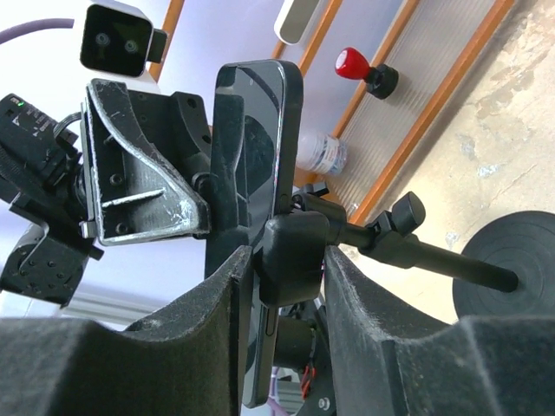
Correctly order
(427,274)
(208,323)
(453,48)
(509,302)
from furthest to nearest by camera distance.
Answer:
1. (453,48)
2. (427,274)
3. (509,302)
4. (208,323)

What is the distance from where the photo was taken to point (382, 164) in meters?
0.465

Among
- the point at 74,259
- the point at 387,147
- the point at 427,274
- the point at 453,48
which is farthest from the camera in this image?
the point at 387,147

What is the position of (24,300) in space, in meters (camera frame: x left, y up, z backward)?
(0.219, -0.080, -0.332)

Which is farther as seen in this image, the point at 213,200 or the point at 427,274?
the point at 427,274

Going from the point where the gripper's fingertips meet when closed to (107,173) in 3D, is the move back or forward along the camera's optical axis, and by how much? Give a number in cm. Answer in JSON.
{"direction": "forward", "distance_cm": 7.2}

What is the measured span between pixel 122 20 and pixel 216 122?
0.442ft

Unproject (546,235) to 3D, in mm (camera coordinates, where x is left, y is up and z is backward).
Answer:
(-189, -19, -254)

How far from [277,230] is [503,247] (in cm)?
22.6

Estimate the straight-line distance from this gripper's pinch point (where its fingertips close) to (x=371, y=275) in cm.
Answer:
31.1

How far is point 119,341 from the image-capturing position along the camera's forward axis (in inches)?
1.53

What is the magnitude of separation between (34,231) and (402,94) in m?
0.419

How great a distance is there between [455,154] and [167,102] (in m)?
0.276

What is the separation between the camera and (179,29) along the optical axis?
534 millimetres

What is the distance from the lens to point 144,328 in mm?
72

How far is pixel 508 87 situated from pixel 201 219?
1.029 feet

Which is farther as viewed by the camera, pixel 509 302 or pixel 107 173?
pixel 509 302

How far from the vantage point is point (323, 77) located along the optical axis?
23.32 inches

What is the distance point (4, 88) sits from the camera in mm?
536

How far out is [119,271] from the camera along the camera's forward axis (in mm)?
721

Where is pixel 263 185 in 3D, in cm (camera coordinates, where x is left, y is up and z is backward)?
(0.5, 0.8, -14.5)

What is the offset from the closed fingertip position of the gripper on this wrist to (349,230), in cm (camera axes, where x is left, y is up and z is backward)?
(-3.4, 0.6, -5.2)

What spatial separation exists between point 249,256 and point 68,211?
0.239 metres

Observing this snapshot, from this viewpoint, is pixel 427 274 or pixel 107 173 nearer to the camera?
pixel 107 173

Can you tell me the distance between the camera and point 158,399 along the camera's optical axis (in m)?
0.049

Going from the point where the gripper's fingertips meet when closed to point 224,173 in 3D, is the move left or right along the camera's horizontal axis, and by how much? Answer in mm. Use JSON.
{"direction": "left", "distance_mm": 29}

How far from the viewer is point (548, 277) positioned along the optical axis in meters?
0.244
